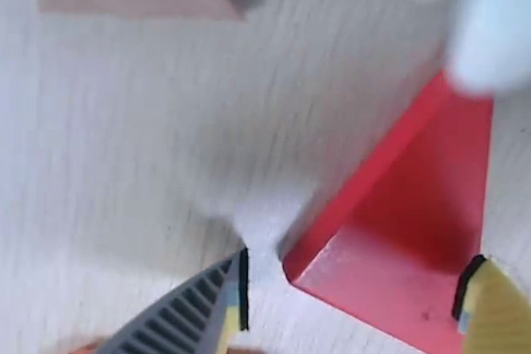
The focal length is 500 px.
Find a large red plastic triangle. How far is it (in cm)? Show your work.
Pixel: (385, 254)
Opposite edges: (364, 321), (477, 99)
Size in pixels = sqrt((477 - 364)^2 + (321 - 99)^2) = 249 px
Real size ≈ 5.9 cm
Distance from the camera = focal length * real size / size in pixels = 500 * 5.9 / 249 = 11.8 cm
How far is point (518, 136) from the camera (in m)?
0.11
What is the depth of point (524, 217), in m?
0.12
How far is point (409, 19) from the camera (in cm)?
9.7
